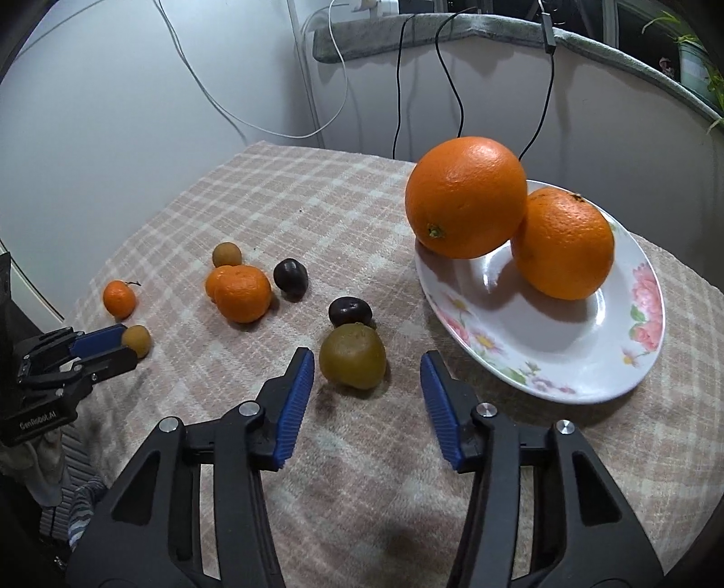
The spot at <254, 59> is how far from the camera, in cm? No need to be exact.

Roughly 35 centimeters

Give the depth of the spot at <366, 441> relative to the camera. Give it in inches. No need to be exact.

Roughly 5 inches

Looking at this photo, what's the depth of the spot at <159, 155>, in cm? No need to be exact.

Roughly 30 centimeters

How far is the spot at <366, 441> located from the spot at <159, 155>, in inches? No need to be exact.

Roughly 18 inches

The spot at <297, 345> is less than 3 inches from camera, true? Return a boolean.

False

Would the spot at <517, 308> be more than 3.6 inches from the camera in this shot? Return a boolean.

True

